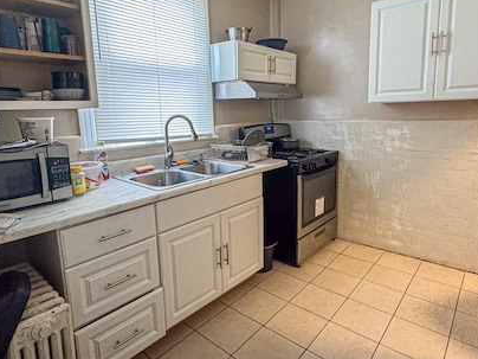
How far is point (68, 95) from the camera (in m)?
1.623
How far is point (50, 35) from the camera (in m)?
1.575
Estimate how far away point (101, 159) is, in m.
1.991
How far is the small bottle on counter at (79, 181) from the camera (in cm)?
157.5
